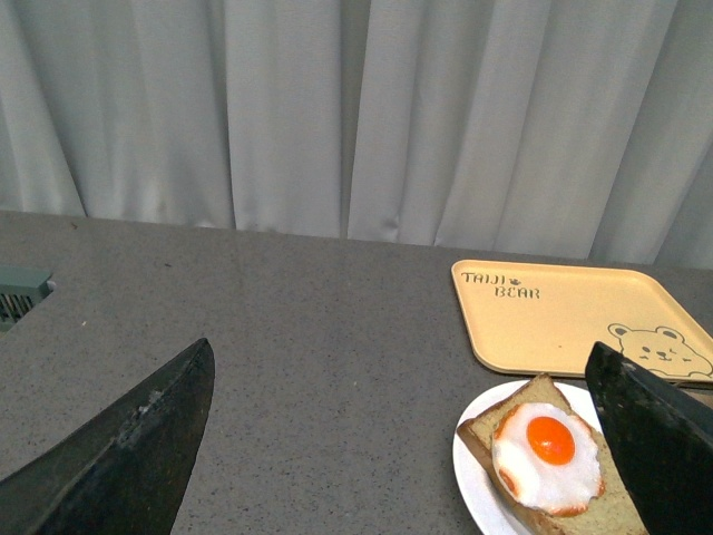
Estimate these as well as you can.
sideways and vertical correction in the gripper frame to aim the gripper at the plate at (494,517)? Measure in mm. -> 95 right; 263 down
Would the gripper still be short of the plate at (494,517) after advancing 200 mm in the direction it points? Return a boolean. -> false
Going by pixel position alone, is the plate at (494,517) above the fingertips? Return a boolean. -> false
